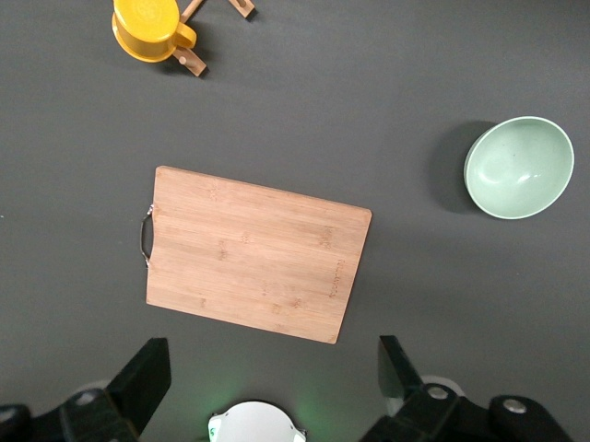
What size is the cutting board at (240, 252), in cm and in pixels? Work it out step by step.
Physical size ≈ 32.4 cm
Edges: (154, 234), (354, 278)
Size in the image = √((354 - 154)² + (278 - 234)²) = 205 px
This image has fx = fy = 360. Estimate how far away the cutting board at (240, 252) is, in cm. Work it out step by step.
Depth = focal length · physical size / size in the image = 360 · 32.4 / 205 = 56.9 cm
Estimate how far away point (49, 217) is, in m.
0.579
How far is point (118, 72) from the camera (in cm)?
50.8
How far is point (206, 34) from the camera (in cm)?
48.7
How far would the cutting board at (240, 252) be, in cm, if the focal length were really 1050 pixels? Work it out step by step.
Depth = focal length · physical size / size in the image = 1050 · 32.4 / 205 = 166.0 cm
